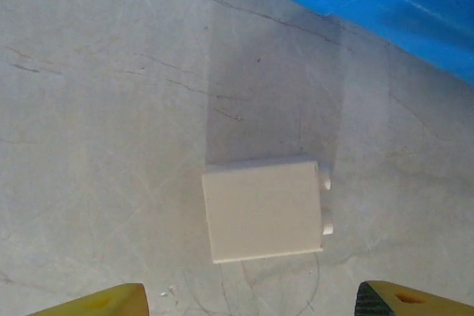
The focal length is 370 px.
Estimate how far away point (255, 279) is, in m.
0.144
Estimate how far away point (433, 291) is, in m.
0.148
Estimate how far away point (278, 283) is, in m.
0.145
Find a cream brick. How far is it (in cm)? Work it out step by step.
Location: (266, 208)
Endpoints: (206, 215), (322, 202)
Size in the image = √((322 - 206)² + (215 - 202)²) = 117 px
Physical size ≈ 3.9 cm
Distance = focal length × physical size / size in the image = 370 × 3.9 / 117 = 12.3 cm
